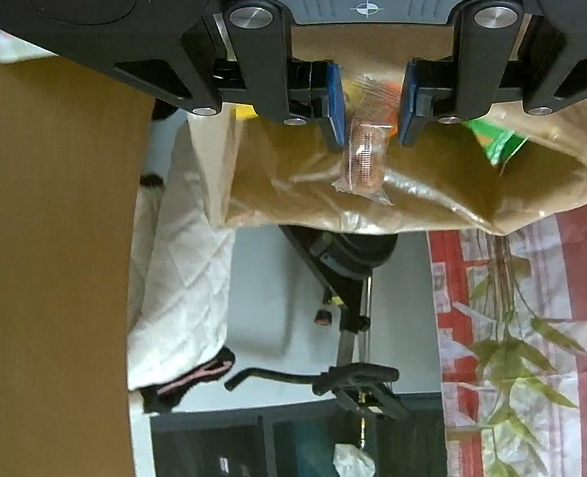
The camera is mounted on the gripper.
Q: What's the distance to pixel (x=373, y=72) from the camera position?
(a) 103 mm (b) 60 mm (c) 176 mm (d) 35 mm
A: c
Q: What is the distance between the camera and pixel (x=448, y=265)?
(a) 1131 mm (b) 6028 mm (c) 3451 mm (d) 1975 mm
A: a
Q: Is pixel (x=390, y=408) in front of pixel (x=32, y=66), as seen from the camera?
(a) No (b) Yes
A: a
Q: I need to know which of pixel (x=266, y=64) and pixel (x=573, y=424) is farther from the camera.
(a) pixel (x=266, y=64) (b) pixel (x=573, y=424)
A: b
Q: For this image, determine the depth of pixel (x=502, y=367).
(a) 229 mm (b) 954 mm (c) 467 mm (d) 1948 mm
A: b
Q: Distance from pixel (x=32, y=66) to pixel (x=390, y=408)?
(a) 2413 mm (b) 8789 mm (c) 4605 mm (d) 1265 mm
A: d
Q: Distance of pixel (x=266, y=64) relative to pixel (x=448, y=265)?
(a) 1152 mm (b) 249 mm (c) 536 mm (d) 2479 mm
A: a
